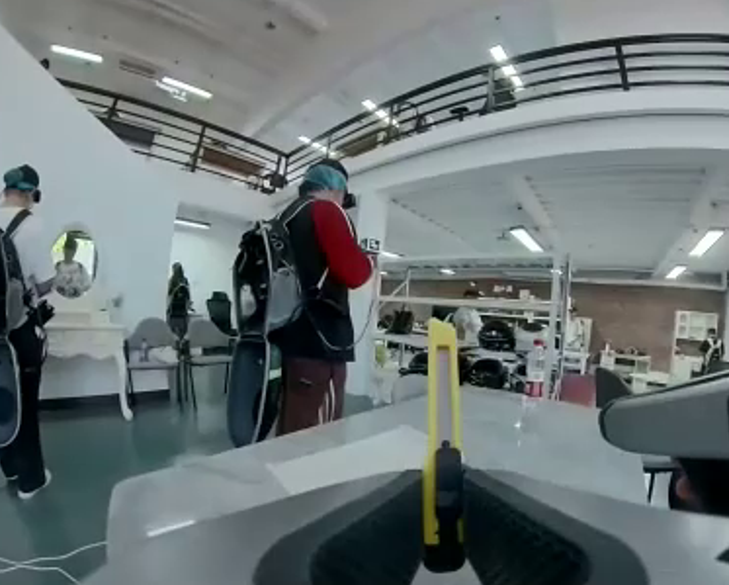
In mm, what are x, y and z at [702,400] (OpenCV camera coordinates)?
(127, 38, 61)

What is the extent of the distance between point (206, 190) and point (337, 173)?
364.8 cm

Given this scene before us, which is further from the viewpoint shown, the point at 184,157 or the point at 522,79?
the point at 184,157

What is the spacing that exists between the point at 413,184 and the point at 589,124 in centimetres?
175.5

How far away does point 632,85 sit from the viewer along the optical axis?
1.558m

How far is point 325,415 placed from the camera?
117.2cm

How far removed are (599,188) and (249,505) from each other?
3735 mm

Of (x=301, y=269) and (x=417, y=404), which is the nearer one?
(x=417, y=404)

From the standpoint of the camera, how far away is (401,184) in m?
3.075

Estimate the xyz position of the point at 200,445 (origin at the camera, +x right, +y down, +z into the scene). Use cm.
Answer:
(-120.3, 101.7, 187.9)

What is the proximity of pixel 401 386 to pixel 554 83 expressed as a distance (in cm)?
309.7

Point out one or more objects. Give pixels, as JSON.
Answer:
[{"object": "yellow utility knife", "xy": [440, 417]}]

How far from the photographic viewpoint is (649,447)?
0.077 meters

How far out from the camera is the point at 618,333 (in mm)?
4124

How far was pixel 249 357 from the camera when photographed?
112.4 cm

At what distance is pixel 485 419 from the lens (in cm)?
69.9

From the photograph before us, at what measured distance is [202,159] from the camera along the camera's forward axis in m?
4.245

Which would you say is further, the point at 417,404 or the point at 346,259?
the point at 346,259
